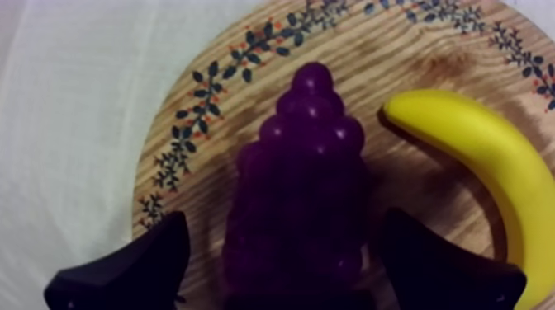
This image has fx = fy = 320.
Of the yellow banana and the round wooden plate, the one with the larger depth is the round wooden plate.
